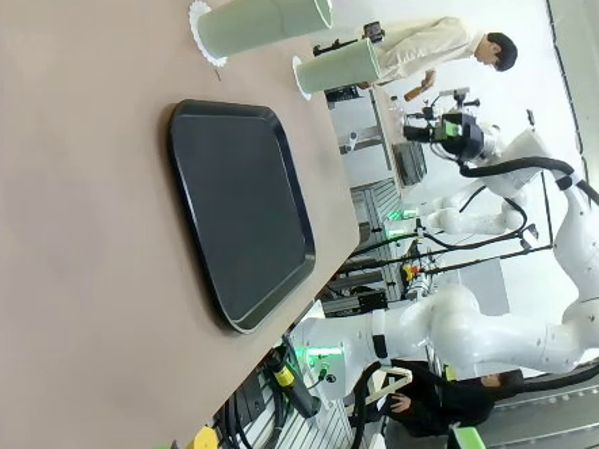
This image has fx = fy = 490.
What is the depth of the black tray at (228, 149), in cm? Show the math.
Actual size ≈ 26.7 cm
Edges: (215, 102), (272, 310)
Size in pixels = √((272 − 215)² + (310 − 102)²) = 216 px
Depth = focal length × actual size ÷ size in pixels = 490 × 26.7 ÷ 216 = 60.6 cm
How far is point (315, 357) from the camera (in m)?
0.97
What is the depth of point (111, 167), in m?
0.37
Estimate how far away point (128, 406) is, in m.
0.34
